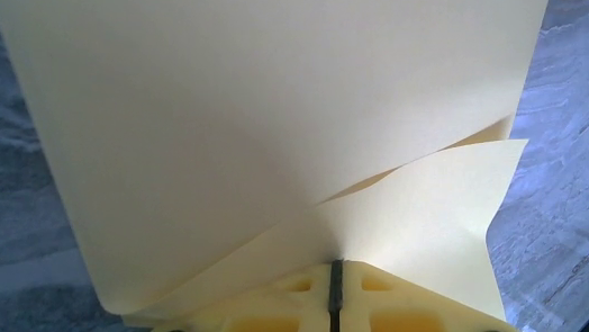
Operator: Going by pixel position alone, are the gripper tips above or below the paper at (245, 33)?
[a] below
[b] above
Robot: [a]
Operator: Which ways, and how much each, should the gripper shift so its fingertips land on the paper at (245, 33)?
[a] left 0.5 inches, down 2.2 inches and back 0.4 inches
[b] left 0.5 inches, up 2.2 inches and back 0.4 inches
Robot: [b]
